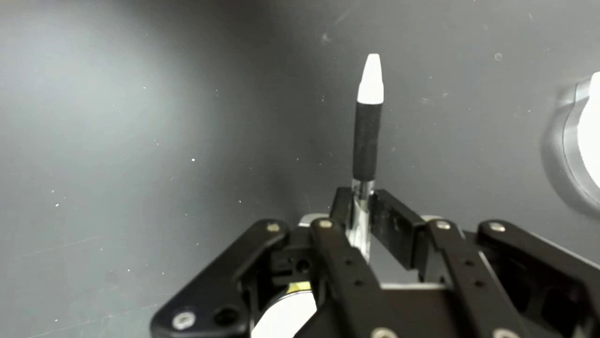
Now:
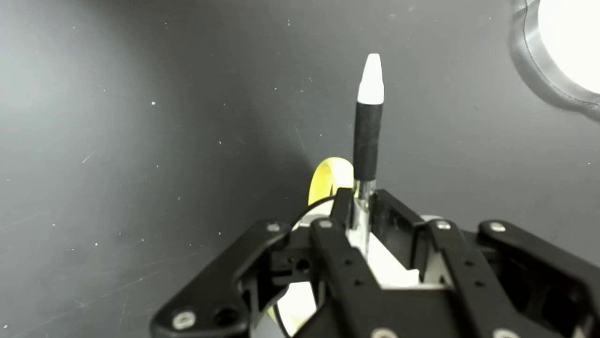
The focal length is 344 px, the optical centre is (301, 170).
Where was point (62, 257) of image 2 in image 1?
[102, 276]
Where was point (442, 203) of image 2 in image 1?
hidden
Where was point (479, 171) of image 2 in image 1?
hidden
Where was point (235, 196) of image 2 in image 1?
hidden
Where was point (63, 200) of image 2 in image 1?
[112, 230]
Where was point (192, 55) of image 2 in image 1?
[233, 121]
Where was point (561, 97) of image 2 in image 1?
[588, 203]
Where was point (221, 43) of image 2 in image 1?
[258, 113]
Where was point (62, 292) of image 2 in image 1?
[98, 303]
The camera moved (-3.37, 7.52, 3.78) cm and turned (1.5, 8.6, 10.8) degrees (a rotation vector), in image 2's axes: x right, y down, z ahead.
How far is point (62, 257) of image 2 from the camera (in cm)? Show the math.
Same point in image 1: (102, 276)
Lens distortion: small
Corrected for the turn = (102, 276) rotated by (-1.5, -8.6, -10.8) degrees = (52, 342)
Disparity in y = 342 - 257 = 85 px
Pixels from centre = 342 - 170 = 172 px
Depth = (focal length * move down - pixels from centre * move ahead) / disparity = (344 * 7.52 - 172 * 3.78) / 85 = (2586.88 - 650.16) / 85 = 1936.72 / 85 = 22.8 cm
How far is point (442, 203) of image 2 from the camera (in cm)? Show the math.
Same point in image 1: hidden, so can't triangulate
Depth by eye ≈ 31.5 cm
